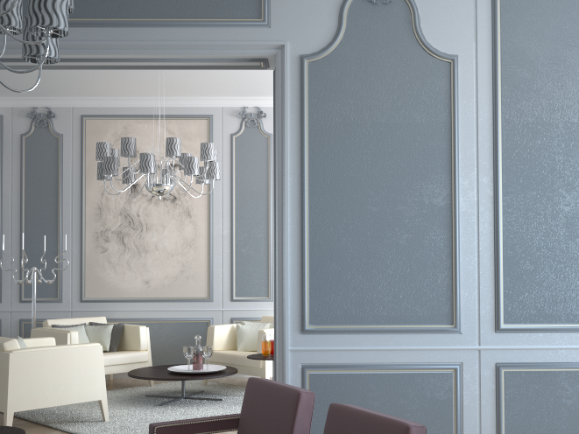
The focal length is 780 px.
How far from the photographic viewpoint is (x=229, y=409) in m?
5.79

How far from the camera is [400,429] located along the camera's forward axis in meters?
2.24

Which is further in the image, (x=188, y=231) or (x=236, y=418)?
(x=188, y=231)

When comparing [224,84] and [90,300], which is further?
[90,300]

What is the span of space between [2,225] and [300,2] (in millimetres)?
4797

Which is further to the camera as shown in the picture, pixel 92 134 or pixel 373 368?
pixel 92 134

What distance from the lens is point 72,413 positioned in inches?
225

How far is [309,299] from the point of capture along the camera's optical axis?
399 cm

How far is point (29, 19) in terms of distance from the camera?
2.33m

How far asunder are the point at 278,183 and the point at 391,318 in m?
0.91

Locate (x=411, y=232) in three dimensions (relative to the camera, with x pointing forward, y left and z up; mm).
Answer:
(3989, -630, -79)

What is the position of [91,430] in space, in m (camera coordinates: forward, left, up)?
(5.15, 1.31, -1.41)

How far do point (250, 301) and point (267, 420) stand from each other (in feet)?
15.2

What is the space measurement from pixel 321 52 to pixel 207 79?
121 inches

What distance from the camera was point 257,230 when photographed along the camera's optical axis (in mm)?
7660

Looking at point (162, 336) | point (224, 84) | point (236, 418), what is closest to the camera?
point (236, 418)

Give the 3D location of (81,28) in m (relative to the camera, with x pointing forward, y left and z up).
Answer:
(4.10, 1.07, 0.97)

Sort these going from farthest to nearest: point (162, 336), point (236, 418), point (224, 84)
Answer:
1. point (162, 336)
2. point (224, 84)
3. point (236, 418)

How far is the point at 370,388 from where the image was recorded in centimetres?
394

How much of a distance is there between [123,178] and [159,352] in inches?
75.9

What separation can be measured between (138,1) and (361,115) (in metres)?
1.29

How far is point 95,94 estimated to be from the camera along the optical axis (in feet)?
25.0

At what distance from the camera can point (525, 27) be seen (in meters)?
4.04
